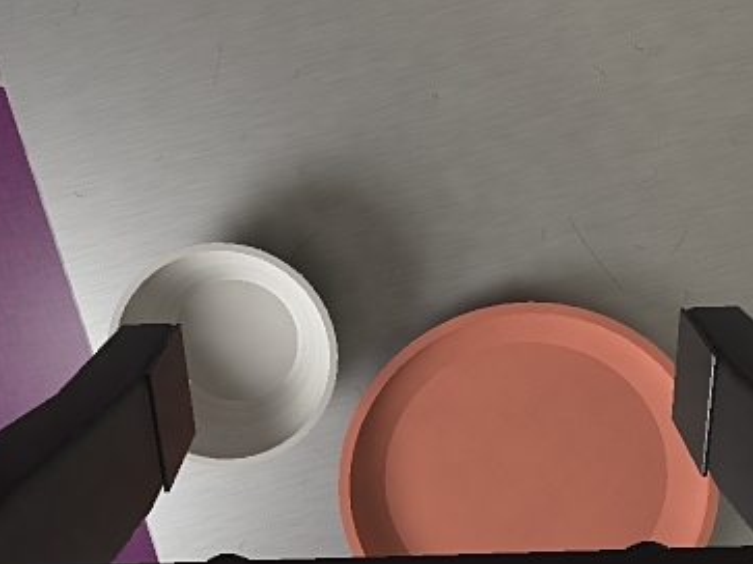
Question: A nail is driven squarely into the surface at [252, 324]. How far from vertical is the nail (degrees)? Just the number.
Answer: 0

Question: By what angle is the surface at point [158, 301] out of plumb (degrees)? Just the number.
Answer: 40

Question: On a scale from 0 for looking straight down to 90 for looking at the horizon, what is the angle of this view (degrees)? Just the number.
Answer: 12

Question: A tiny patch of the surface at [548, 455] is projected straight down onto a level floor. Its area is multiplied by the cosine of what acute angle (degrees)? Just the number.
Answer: 0

